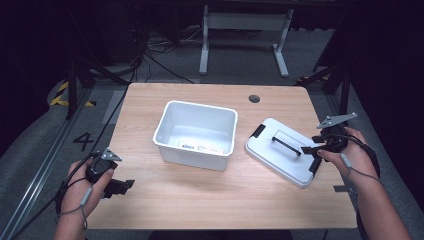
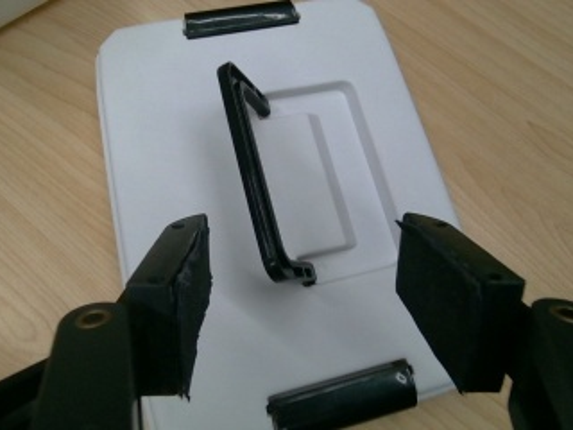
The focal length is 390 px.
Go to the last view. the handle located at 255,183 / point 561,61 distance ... 25.9 centimeters
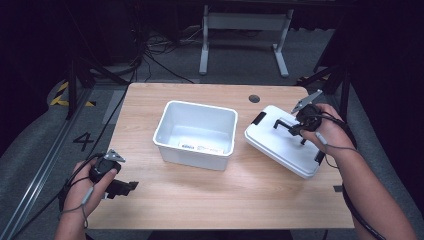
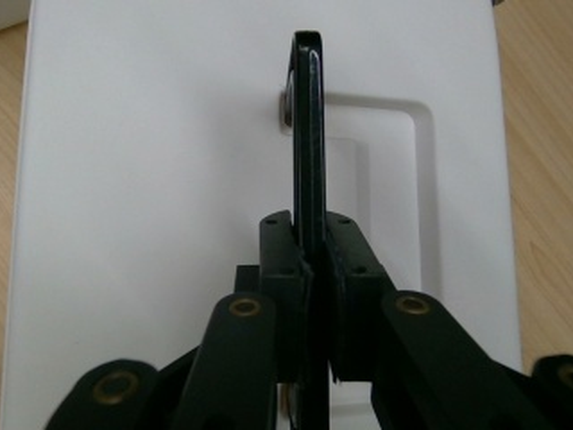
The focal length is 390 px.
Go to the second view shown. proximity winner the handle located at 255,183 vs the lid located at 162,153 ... The handle
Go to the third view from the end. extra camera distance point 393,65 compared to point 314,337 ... 4.7 centimeters
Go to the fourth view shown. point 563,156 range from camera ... 28.6 centimeters
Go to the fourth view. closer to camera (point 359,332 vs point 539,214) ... Point 359,332
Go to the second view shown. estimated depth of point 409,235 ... 9.5 centimeters
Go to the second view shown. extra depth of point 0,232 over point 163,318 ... 13.8 centimeters
